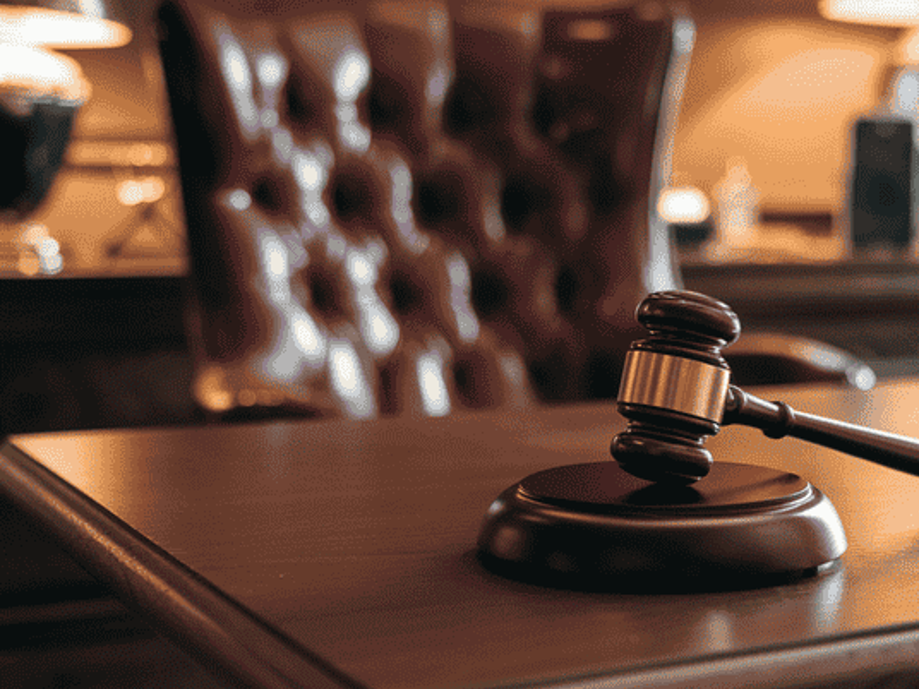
Between the leather office chair and the dark object on shelf at column 887, row 182, the one closer to the camera is the leather office chair.
The depth of the spot at pixel column 460, row 41 is 2.5 metres.
Measured from the camera, the spot at pixel column 642, row 568 is 1.5 metres away.
